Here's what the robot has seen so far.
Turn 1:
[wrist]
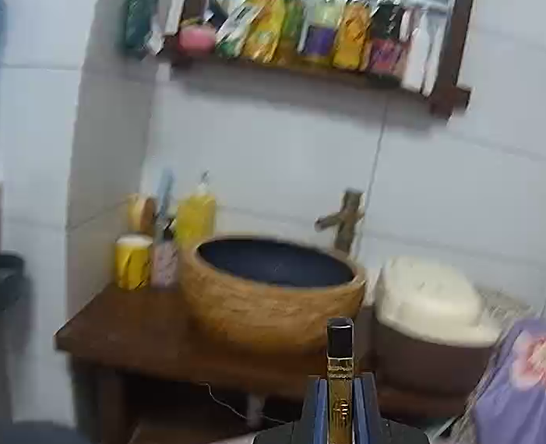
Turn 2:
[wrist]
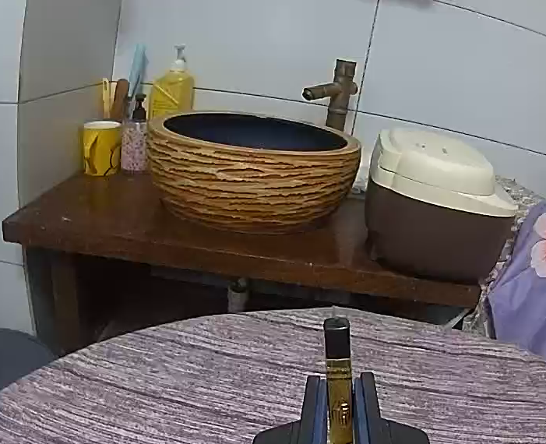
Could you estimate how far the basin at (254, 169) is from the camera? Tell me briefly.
Roughly 0.692 m.
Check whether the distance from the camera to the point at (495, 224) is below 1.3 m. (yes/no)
yes
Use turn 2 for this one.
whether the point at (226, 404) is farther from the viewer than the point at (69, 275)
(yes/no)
no
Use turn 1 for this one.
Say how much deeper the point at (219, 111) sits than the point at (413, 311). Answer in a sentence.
That's about 0.427 m.
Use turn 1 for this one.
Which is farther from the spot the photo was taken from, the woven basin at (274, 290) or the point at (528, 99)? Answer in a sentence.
My answer is the point at (528, 99).
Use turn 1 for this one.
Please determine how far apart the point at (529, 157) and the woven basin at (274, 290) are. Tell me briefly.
About 0.816 m apart.
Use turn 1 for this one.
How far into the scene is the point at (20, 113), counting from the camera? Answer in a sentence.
Its depth is about 0.811 m.
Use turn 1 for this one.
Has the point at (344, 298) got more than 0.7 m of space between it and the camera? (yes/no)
yes
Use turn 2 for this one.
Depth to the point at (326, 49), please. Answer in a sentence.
Its depth is about 1.033 m.
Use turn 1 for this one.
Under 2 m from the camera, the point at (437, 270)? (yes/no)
yes
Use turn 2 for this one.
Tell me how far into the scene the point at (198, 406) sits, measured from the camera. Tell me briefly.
0.390 m.
